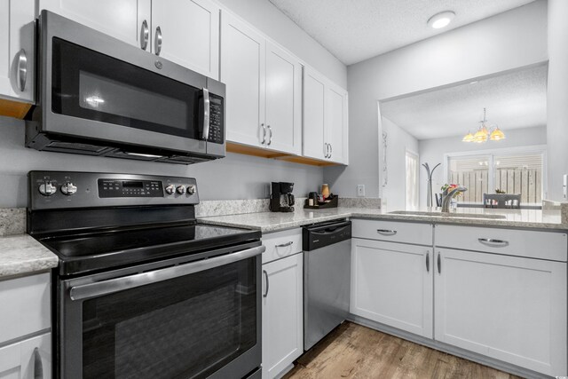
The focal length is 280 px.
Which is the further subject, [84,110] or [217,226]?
[217,226]

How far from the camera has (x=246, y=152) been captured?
2031 mm

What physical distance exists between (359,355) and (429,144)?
18.9 ft

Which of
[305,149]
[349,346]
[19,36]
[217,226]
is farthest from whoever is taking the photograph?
[305,149]

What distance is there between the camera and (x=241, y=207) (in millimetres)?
2023

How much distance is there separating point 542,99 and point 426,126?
2159 mm

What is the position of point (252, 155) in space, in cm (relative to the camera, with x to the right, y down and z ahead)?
(-25, -26, 216)

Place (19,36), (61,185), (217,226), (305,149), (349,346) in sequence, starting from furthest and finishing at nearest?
(305,149) → (349,346) → (217,226) → (61,185) → (19,36)

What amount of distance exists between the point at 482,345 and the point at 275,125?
6.23ft

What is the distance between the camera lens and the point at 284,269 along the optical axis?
5.03 feet

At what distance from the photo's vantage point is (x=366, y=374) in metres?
1.60

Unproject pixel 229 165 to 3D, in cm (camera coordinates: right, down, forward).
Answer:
(-39, -17, 197)

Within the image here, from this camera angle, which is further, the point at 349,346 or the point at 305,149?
the point at 305,149

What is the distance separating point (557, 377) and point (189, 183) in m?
2.23

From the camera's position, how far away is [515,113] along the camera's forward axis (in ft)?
12.8

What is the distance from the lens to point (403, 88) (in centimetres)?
262

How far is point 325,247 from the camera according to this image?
72.2 inches

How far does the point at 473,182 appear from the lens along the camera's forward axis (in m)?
5.35

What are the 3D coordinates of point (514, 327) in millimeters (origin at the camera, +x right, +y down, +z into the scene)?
(1315, 785, 1578)

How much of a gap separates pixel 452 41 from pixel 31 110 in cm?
292

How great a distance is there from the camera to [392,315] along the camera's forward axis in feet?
6.57

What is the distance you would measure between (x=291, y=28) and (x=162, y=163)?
5.35 ft
